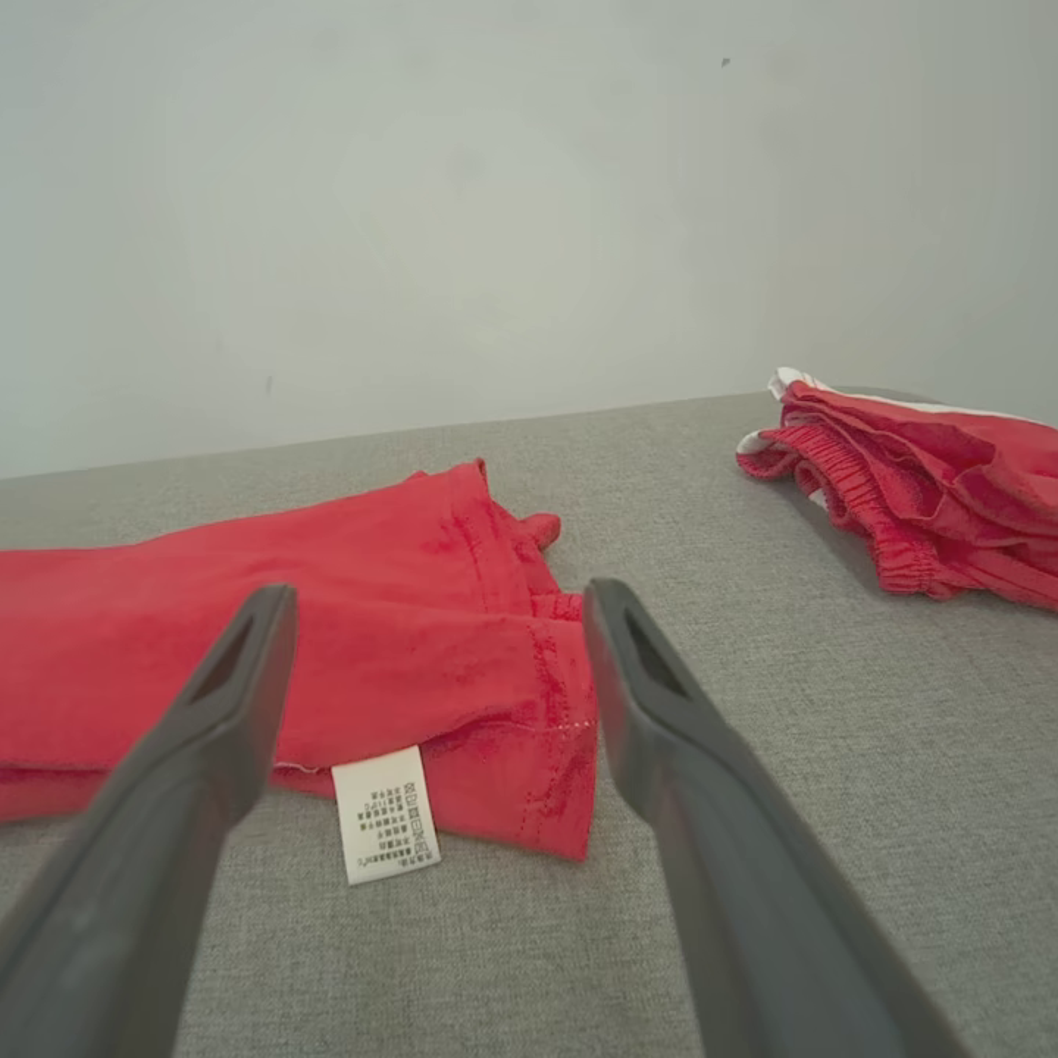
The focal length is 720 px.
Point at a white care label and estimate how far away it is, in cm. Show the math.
Pixel: (388, 839)
Edge pixels: (374, 759), (395, 874)
Size in pixels = √((395 − 374)² + (874 − 759)²) = 117 px
Physical size ≈ 3.2 cm
Distance from the camera = focal length × physical size / size in pixels = 720 × 3.2 / 117 = 19.7 cm
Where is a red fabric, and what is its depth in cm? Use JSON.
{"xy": [989, 501], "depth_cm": 24.5}
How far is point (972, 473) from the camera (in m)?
0.245
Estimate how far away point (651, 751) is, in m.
0.082
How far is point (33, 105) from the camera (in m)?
0.516
